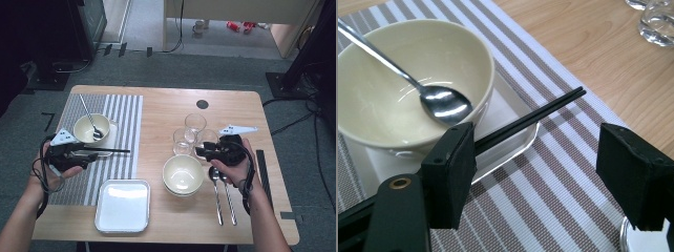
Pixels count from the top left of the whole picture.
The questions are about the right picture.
which of the spot at (576, 147) and the spot at (342, 127) does the camera see from farther away the spot at (576, 147)
How far into the scene is the spot at (657, 19), counting from the camera? (Unit: cm) 27.5 cm
Give me the depth of the small white tray at pixel (509, 144). (Unit: cm) 21.2 cm
Range to the polished metal spoon at pixel (443, 103)? (Unit: cm) 19.8 cm
Compute the depth of the spot at (493, 168) in camera coordinates. (Unit: cm) 19.9 cm
Find the depth of the spot at (458, 113). (Unit: cm) 19.8 cm
